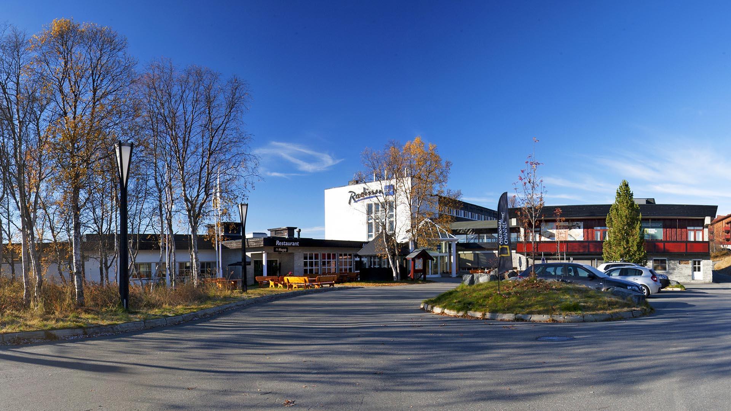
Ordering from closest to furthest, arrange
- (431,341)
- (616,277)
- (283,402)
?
(283,402) → (431,341) → (616,277)

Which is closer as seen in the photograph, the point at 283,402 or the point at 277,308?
the point at 283,402

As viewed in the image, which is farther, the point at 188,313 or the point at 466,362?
the point at 188,313

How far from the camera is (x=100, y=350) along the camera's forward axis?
9.44 m

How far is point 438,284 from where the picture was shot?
3519 centimetres

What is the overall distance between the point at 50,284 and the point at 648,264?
43.5 meters

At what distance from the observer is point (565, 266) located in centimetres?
1938

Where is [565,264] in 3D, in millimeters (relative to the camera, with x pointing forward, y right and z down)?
(19484, 7742, 2295)

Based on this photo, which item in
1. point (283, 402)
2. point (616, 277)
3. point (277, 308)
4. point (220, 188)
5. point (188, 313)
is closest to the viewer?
point (283, 402)

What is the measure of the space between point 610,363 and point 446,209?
118ft

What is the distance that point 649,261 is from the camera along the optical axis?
43156 millimetres

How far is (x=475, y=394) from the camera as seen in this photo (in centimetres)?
612

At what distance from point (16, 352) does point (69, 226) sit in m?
17.3

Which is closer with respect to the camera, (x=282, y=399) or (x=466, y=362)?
(x=282, y=399)

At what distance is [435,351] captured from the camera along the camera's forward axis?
8.87 m

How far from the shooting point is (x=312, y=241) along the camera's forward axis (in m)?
40.6

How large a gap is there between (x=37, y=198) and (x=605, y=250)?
38395 millimetres

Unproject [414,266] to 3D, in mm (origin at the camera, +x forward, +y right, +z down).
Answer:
(42312, 4087, 5176)

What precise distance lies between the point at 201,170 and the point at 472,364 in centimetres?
2132

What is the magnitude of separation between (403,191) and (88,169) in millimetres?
29225

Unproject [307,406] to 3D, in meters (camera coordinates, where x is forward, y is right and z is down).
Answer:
(5.70, -0.66, 2.28)

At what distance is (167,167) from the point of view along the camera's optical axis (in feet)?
82.8

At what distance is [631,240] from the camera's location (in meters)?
38.7
